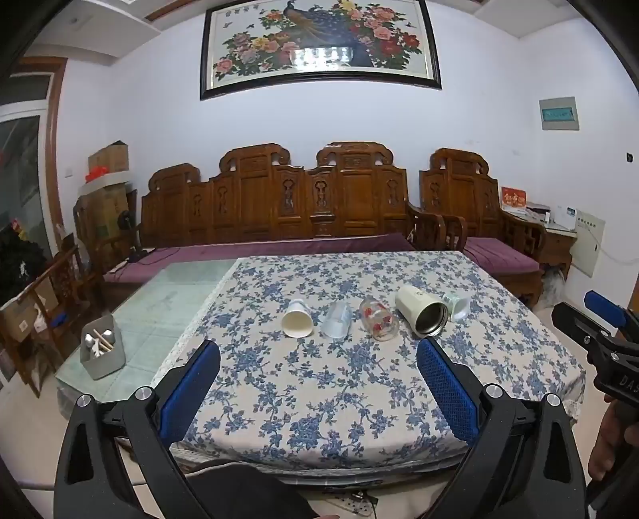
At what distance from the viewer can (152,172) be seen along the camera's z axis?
5.351 ft

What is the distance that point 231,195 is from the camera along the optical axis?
1.637 metres

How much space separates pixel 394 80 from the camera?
131.4 centimetres

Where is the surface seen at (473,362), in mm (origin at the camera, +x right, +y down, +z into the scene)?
(322, 191, 416)

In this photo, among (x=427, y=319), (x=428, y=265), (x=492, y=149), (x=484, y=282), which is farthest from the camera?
(x=492, y=149)

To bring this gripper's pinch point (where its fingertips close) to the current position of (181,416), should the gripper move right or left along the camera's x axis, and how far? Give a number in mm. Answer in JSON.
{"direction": "left", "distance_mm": 51}

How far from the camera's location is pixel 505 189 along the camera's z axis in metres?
1.482

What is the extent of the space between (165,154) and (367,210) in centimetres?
170.4

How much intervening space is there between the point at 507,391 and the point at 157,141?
2487mm

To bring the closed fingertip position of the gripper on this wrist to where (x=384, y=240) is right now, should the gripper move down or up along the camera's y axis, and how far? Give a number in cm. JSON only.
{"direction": "up", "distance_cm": 22.7}

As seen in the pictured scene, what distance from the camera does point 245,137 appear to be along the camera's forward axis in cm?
154.0

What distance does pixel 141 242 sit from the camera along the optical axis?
68.21 inches

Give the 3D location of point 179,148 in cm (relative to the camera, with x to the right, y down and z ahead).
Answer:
(-112.7, -99.2, 155.9)

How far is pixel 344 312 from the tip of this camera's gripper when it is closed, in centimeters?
41.8

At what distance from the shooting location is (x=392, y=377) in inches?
16.42

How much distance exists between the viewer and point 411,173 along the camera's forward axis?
5.186 feet

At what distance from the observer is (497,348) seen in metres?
0.436

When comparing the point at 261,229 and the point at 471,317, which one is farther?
the point at 261,229

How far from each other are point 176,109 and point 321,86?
118.5 cm

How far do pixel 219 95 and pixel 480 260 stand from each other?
2.083 m

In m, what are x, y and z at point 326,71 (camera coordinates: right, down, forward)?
(0.050, -1.427, 1.318)

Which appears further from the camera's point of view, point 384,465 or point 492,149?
point 492,149

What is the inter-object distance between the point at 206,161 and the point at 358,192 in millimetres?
1171

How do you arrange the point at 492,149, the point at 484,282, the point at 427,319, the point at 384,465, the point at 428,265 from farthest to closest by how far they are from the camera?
the point at 492,149
the point at 428,265
the point at 484,282
the point at 427,319
the point at 384,465

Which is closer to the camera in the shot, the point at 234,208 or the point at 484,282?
the point at 484,282

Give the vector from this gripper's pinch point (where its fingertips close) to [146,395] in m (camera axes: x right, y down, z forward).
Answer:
(-0.062, 0.009, -0.067)

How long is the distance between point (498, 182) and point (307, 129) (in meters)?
1.543
